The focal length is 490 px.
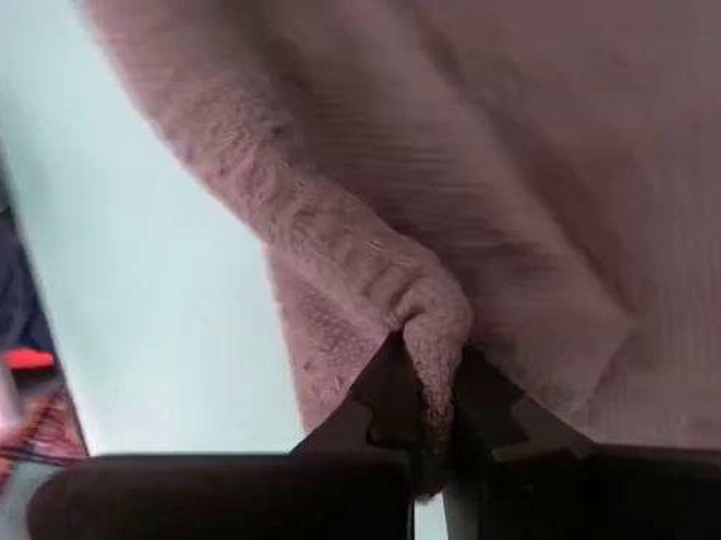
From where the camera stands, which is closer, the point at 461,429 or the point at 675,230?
the point at 461,429

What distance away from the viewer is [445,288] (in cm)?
9.6

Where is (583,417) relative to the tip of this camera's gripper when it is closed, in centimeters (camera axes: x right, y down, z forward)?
(4.2, 1.7, 0.7)

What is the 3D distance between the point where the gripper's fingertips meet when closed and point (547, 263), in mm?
37

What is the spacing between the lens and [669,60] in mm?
99

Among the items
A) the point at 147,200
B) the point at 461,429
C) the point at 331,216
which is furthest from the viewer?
the point at 147,200

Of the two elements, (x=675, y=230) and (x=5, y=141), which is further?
(x=5, y=141)

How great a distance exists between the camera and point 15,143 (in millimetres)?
302

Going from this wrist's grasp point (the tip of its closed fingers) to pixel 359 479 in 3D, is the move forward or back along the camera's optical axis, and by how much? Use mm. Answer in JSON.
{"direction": "back", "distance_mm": 75}

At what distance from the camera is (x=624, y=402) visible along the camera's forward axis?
11.6 cm

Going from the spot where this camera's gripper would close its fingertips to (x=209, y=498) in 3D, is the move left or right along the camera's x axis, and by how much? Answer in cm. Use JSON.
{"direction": "left", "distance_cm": 2.3}

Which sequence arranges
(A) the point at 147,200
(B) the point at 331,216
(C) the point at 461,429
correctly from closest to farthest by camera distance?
(C) the point at 461,429 < (B) the point at 331,216 < (A) the point at 147,200

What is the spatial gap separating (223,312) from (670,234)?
17.1 cm

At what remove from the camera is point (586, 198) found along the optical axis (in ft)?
0.371

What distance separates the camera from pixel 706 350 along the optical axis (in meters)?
0.108

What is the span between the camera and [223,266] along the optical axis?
0.679 ft

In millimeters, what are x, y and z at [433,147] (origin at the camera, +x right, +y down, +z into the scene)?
(17, -29, 114)

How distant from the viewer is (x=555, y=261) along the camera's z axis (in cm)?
11.1

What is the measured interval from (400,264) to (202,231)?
0.136 m

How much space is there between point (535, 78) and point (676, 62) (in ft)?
0.094

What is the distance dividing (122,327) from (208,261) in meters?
0.098

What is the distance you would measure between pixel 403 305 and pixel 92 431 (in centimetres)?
32.1

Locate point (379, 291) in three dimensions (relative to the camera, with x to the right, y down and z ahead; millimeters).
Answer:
(4, 4, 99)

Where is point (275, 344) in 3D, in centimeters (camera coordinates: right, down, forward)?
(-3.4, 3.0, 19.8)

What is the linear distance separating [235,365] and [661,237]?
0.174m

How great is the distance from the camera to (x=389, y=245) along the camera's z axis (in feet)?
0.328
